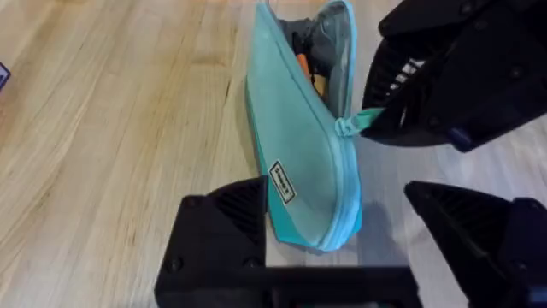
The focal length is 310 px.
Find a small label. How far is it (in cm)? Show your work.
Location: (278, 174)
Edges: (273, 165), (291, 199)
Span in the image = sqrt((291 - 273)^2 + (199 - 165)^2) = 38 px
Physical span ≈ 3.2 cm
Depth = focal length * physical span / span in the image = 310 * 3.2 / 38 = 26.1 cm
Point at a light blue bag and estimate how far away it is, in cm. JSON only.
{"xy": [304, 127], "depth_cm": 22.5}
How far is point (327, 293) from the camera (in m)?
0.09
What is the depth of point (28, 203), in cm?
26.9
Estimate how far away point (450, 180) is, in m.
0.31
